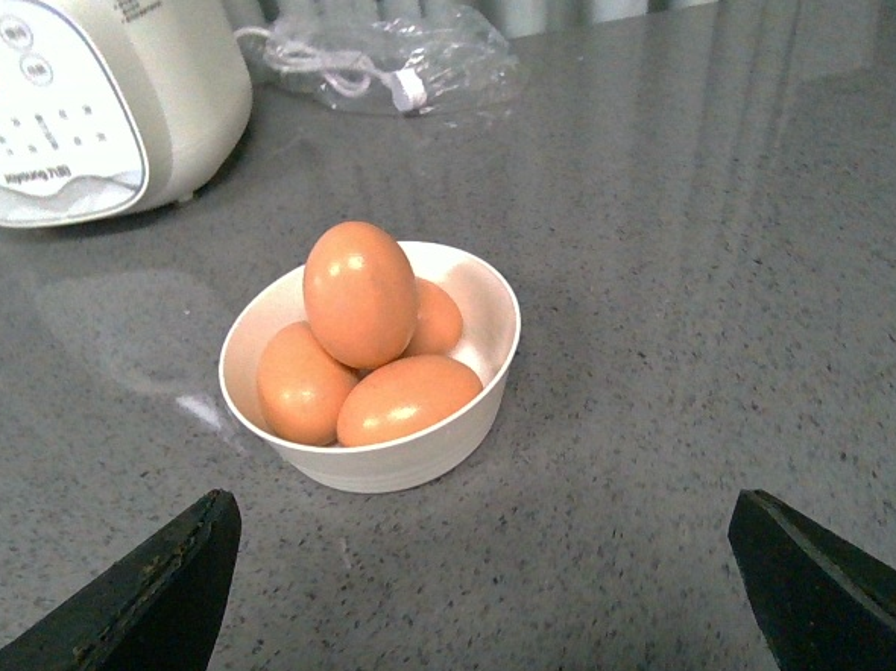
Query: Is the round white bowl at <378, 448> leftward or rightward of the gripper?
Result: left
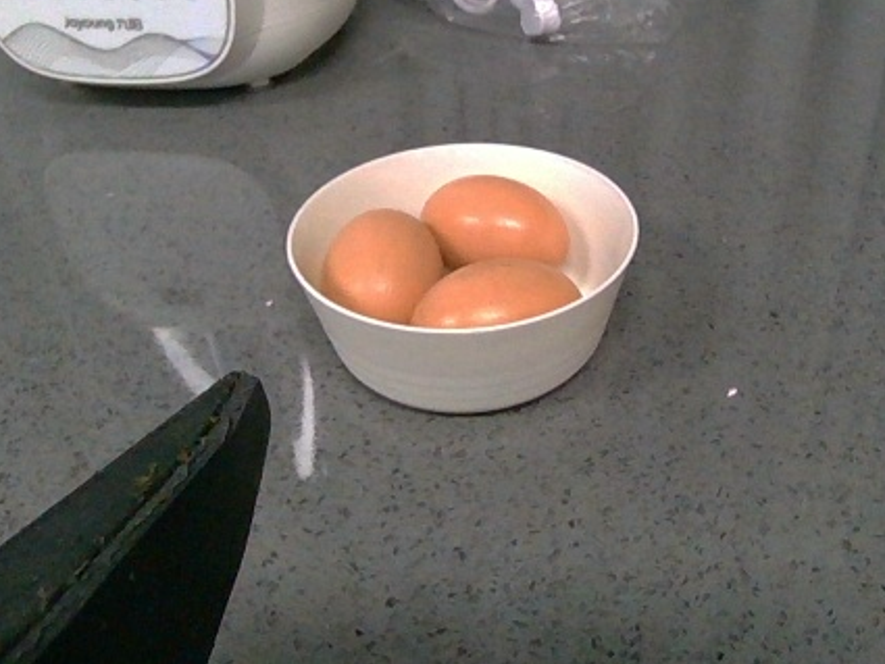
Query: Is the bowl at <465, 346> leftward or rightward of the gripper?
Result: left
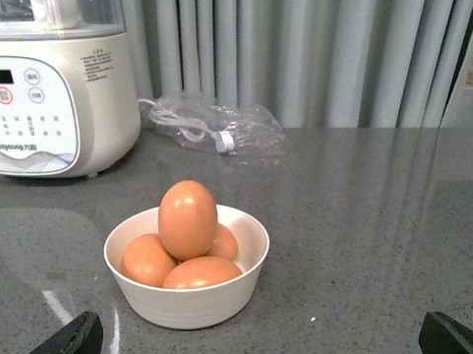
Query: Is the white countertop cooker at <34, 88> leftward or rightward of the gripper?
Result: left
